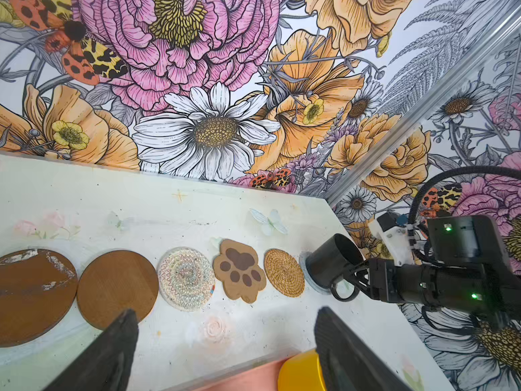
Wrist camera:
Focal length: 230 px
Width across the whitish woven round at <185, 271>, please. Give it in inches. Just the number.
3.9
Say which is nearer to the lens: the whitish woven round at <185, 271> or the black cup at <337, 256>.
whitish woven round
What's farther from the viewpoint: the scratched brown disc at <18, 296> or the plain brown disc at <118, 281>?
plain brown disc
